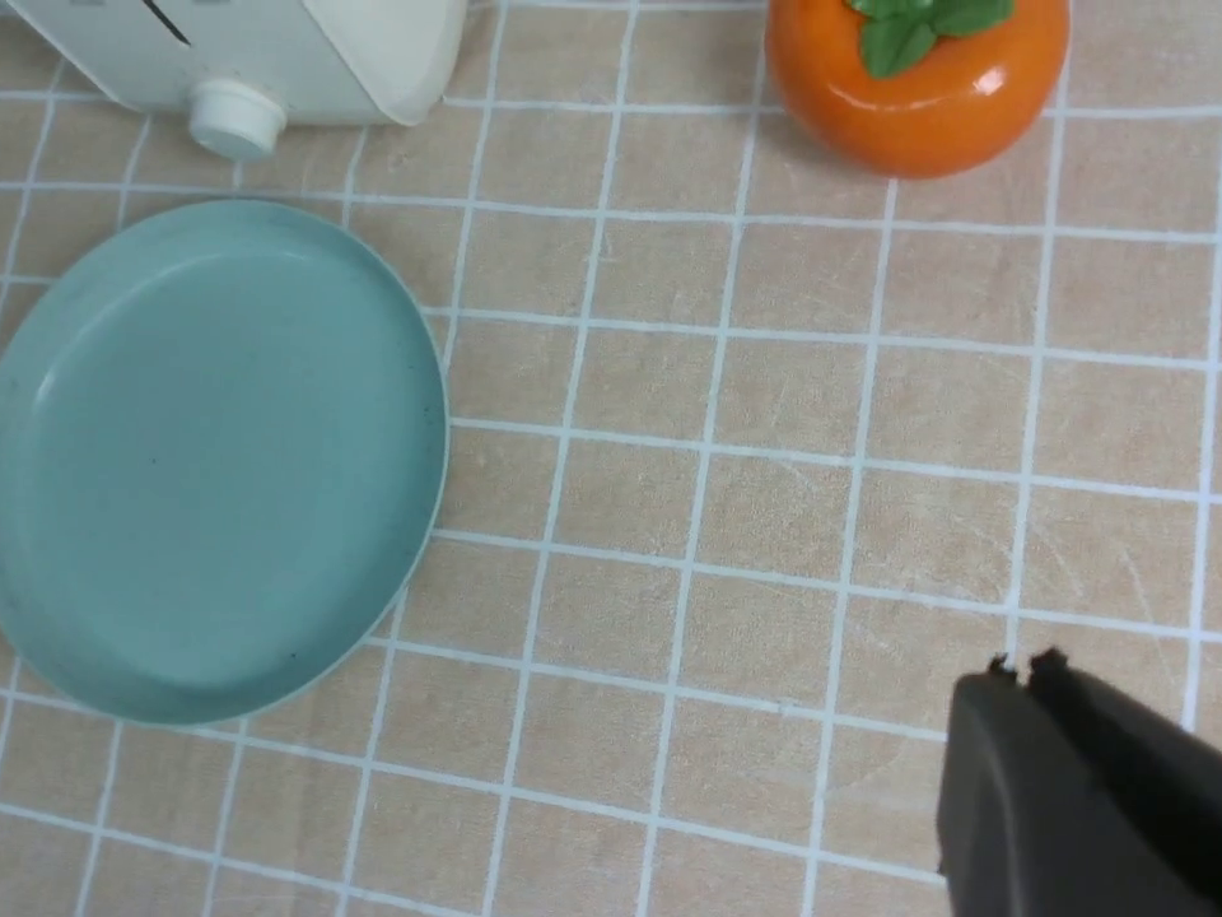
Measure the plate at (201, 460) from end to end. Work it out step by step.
Real span ≈ 18.9 cm
Edges: (44, 679), (368, 248)
Apparent span = sqrt((368 - 44)^2 + (679 - 248)^2) = 539 px
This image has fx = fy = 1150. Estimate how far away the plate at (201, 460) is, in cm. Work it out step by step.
Distance from the camera = focal length * real span / apparent span = 1150 * 18.9 / 539 = 40.3 cm
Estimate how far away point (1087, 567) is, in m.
0.34
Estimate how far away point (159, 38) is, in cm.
37.0
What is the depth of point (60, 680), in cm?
40.4
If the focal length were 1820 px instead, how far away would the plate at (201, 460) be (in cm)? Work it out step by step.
Distance from the camera = focal length * real span / apparent span = 1820 * 18.9 / 539 = 63.8 cm
